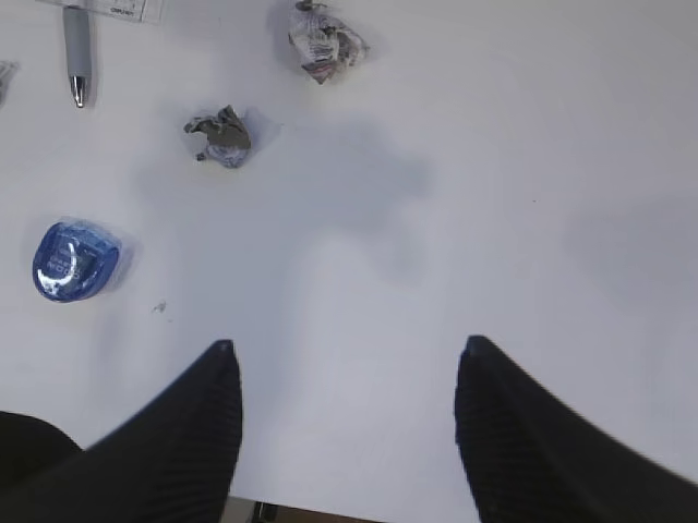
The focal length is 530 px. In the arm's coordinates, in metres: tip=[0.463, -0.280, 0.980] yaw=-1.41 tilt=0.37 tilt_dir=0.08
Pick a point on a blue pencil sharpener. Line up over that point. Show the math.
Blue pencil sharpener: pixel (76, 258)
Going straight down, the gripper lands at: (328, 265)
Error right in the image ≈ -0.135 m
Error up in the image ≈ 0.007 m
Image right, in the arm's axes = (cos(yaw), sin(yaw)) = (cos(-1.41), sin(-1.41)) = (0.160, -0.987)
Image up, in the arm's axes = (-sin(yaw), cos(yaw)) = (0.987, 0.160)
Move = error right × image right + error up × image up = -0.135 × (0.160, -0.987) + 0.007 × (0.987, 0.160) = (-0.015, 0.134) m
Target = tip + move = (0.463, -0.280) + (-0.015, 0.134) = (0.448, -0.146) m
Length of the move = √((-0.015)² + 0.134²) = 0.135 m
Lined up before the move (within 0.02 m)? 0.135 ≥ 0.02, so no
